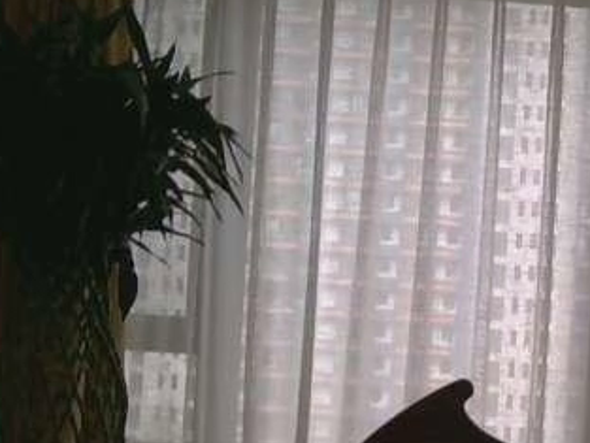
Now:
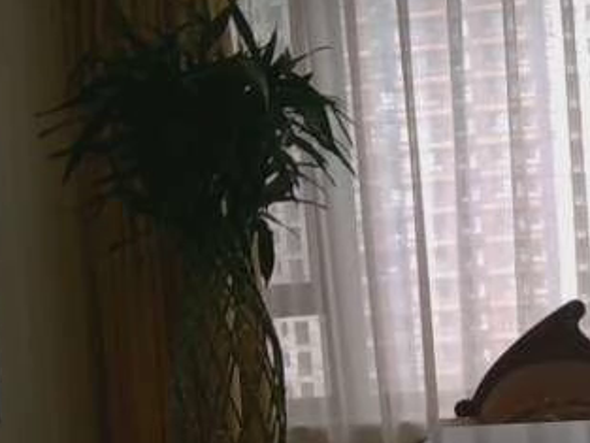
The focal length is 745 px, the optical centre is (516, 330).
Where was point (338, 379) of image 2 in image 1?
[198, 428]
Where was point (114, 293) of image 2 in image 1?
out of view
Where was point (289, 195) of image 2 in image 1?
[160, 225]
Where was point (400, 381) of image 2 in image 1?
[267, 439]
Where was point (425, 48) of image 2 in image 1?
[345, 89]
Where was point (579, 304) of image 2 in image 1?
[468, 383]
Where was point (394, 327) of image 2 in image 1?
[270, 378]
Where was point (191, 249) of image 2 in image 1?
[34, 270]
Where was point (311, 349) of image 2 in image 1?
[173, 392]
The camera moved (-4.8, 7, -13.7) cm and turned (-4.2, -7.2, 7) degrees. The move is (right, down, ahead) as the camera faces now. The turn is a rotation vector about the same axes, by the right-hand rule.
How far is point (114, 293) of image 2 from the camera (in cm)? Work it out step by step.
In image 1: out of view, so can't triangulate
Depth by eye ≈ 255.1 cm
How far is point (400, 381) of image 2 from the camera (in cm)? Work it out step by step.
In image 1: (267, 439)
Lens distortion: small
With the camera's turn undone = (267, 439) rotated by (4.2, 7.2, -7) degrees = (380, 404)
Disparity in y = 404 − 381 = 23 px
Pixels from centre = 404 − 330 = 74 px
Depth = (focal length × move down − pixels from centre × move ahead) / disparity = (745 × 7 − 74 × (-13.7)) / 23 = (5215 − (-1013.8)) / 23 = 6228.8 / 23 = 270.8 cm
